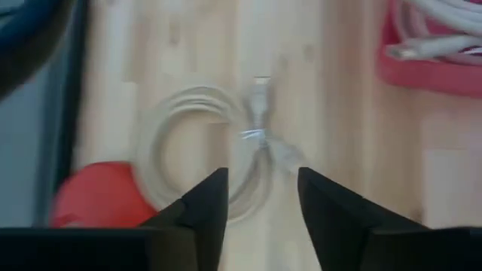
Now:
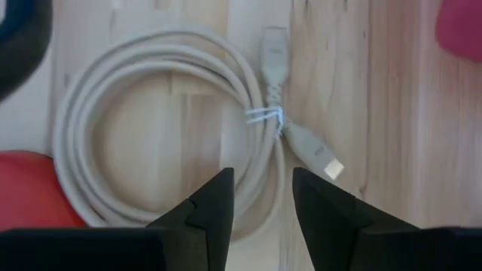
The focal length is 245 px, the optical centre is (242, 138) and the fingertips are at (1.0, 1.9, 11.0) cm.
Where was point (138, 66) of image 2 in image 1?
[180, 108]
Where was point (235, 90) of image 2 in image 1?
[233, 120]
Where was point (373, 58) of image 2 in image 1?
[330, 91]
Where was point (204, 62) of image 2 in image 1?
[214, 103]
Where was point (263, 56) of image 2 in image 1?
[251, 97]
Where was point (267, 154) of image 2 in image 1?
[251, 160]
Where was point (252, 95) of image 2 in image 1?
[242, 122]
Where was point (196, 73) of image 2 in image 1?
[210, 110]
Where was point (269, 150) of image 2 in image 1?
[253, 157]
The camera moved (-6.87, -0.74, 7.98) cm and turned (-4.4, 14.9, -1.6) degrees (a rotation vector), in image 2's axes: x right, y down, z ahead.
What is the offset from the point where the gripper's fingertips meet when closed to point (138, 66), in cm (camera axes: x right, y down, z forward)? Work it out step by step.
In image 1: (180, 108)
Lens distortion: small
With the camera's turn undone = (180, 108) rotated by (4.4, -14.9, 1.6) degrees = (105, 81)
Parallax in x = 105 − 138 = -33 px
Pixels from centre = 105 − 242 = -137 px
Depth = (focal length × move right − pixels from centre × move ahead) / parallax = (245 × (-6.87) − (-137) × 7.98) / (-33) = (-1683.15 − (-1093.26)) / (-33) = -589.89 / (-33) = 17.9 cm
Right of the camera = (x − centre x) × depth / focal length = (138 − 242) × 17.9 / 245 = -7.6 cm
Down from the camera = (y − centre y) × depth / focal length = (66 − 138) × 17.9 / 245 = -5.3 cm
From the fingertips = (right, down, depth) − fingertips = (-7.6, -5.3, 17.9) − (1.0, 1.9, 11.0) = (-8.6, -7.2, 6.9) cm
Would the fingertips close on that exact spot? no
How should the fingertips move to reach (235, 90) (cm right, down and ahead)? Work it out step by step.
In image 1: (233, 120)
Lens distortion: small
With the camera's turn undone = (233, 120) rotated by (4.4, -14.9, 1.6) degrees = (167, 98)
Parallax in x = 167 − 235 = -68 px
Pixels from centre = 167 − 242 = -75 px
Depth = (focal length × move right − pixels from centre × move ahead) / parallax = (245 × (-6.87) − (-75) × 7.98) / (-68) = (-1683.15 − (-598.5)) / (-68) = -1084.65 / (-68) = 16.0 cm
Right of the camera = (x − centre x) × depth / focal length = (235 − 242) × 16.0 / 245 = -0.5 cm
Down from the camera = (y − centre y) × depth / focal length = (90 − 138) × 16.0 / 245 = -3.1 cm
From the fingertips = (right, down, depth) − fingertips = (-0.5, -3.1, 16.0) − (1.0, 1.9, 11.0) = (-1.5, -5.0, 5.0) cm
Would the fingertips close on that exact spot? no
